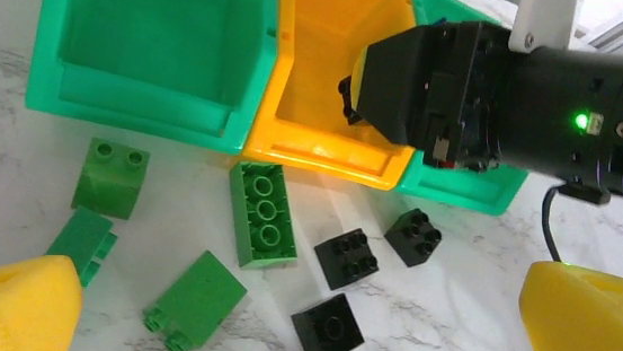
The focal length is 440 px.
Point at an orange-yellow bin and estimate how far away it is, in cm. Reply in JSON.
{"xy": [344, 0], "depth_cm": 38.1}
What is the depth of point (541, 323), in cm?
8.8
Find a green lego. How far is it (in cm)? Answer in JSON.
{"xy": [188, 313], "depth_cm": 21.7}
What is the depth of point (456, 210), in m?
0.396
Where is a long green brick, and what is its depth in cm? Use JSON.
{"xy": [260, 208], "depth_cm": 28.4}
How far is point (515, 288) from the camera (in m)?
0.390
